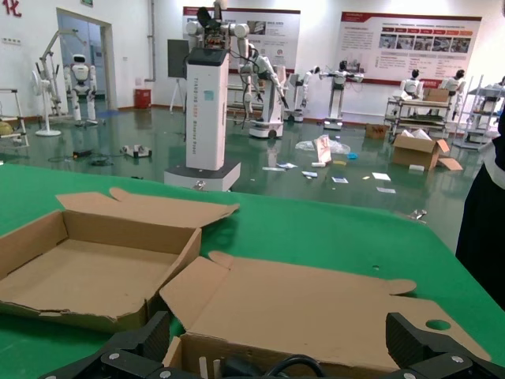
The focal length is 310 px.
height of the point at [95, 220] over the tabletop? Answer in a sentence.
Its height is 4.1 cm.

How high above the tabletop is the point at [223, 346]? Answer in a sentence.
It's 5.0 cm up.

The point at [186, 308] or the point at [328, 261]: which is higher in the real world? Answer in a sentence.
The point at [186, 308] is higher.

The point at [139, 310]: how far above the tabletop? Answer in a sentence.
Its height is 4.9 cm.

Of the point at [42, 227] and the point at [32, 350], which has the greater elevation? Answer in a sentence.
The point at [42, 227] is higher.

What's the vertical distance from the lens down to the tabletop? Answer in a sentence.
The camera is at 28.0 cm.

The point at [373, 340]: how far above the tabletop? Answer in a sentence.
It's 3.8 cm up.

